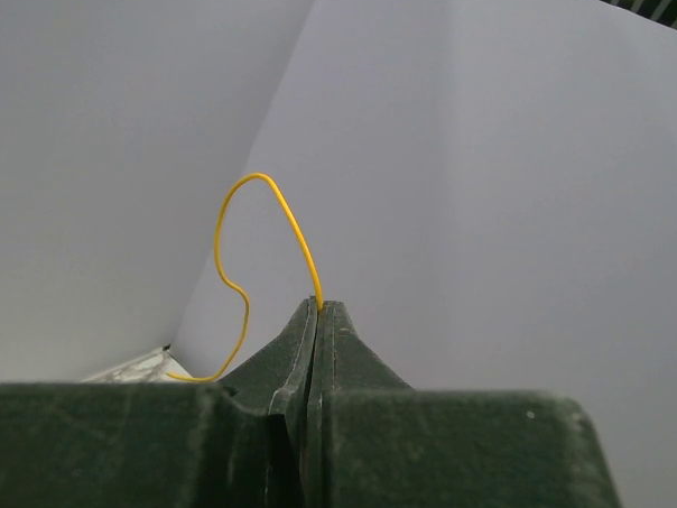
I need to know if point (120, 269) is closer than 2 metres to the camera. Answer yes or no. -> Yes.
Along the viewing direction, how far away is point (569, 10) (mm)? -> Around 594 millimetres.
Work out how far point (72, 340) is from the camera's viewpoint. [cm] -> Around 76.1 centimetres.
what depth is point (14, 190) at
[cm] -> Around 53.7 centimetres.
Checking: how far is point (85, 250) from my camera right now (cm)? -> Around 67.7 centimetres.
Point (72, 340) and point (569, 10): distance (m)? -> Around 0.933 metres.
